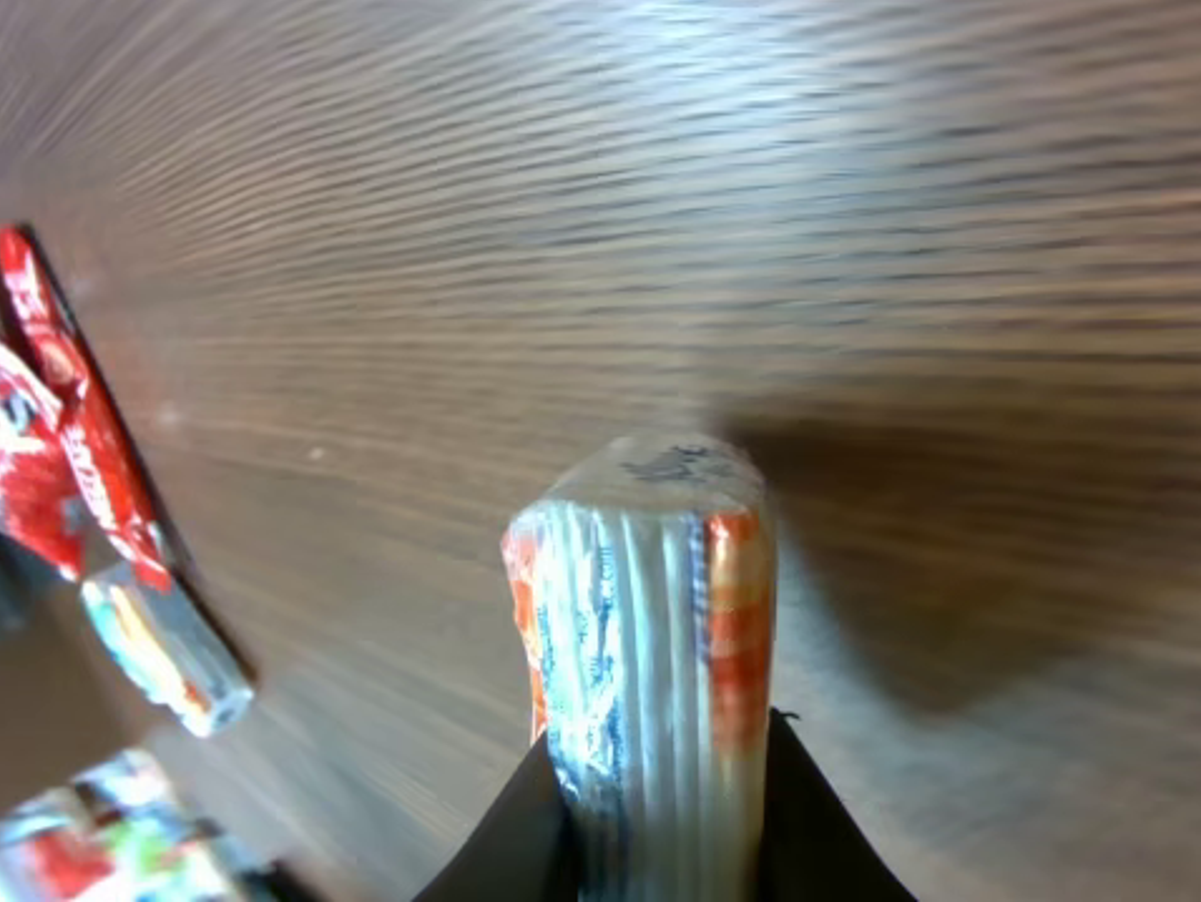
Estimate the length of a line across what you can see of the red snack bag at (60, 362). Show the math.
True size ≈ 15.3 cm
Opposite edges: (6, 230), (152, 586)
Size in pixels = √((152 - 6)² + (586 - 230)²) = 385 px
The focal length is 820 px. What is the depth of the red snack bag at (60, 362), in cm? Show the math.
Distance = focal length × true size / size in pixels = 820 × 15.3 / 385 = 32.6 cm
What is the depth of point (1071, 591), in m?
0.095
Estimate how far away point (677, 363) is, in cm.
11.9
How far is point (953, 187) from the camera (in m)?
0.084
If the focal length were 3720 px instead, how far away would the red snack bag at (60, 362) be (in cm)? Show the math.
Distance = focal length × true size / size in pixels = 3720 × 15.3 / 385 = 147.8 cm
